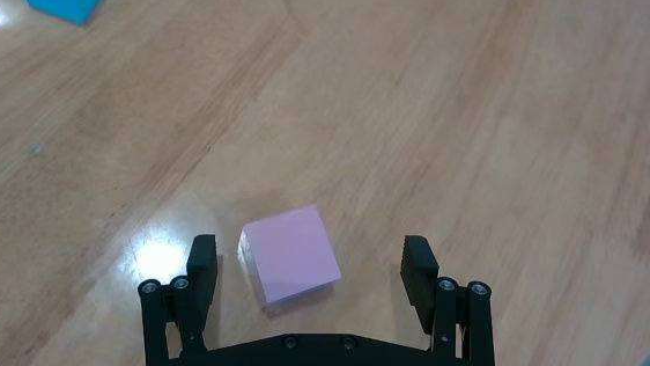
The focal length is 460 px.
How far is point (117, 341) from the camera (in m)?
0.177
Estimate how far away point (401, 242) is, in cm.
20.8
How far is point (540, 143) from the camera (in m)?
0.241
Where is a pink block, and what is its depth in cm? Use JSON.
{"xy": [290, 255], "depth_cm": 16.9}
